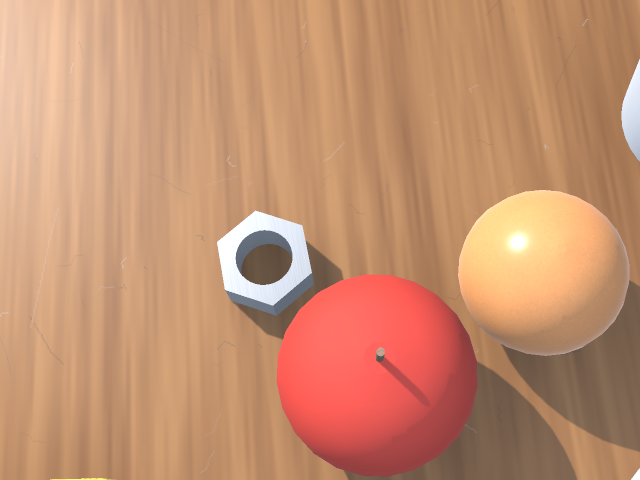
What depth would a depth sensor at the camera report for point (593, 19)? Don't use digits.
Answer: Thirty-five centimetres.
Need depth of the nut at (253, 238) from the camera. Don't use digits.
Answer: Thirty-one centimetres.
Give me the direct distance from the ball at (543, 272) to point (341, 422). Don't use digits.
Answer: Eight centimetres.
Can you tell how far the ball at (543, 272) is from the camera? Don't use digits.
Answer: Twenty-six centimetres.
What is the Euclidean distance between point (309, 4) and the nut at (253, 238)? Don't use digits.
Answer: Eleven centimetres.
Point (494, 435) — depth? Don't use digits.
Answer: Thirty centimetres.
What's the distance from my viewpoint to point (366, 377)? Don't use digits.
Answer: Twenty-five centimetres.
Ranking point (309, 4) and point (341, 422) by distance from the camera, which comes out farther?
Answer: Point (309, 4).
